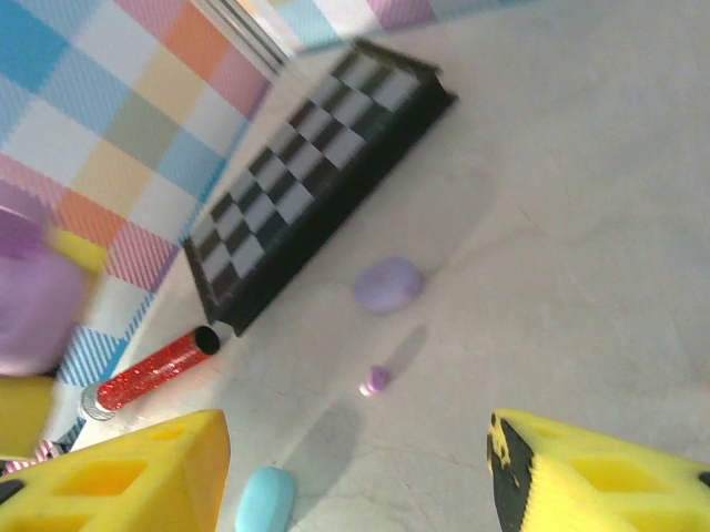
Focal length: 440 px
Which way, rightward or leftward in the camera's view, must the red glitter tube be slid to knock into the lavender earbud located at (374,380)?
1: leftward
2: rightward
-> 2
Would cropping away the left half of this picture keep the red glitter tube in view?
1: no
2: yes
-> 1
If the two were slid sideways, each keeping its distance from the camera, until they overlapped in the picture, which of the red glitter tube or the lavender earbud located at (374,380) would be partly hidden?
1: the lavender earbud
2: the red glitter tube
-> 2
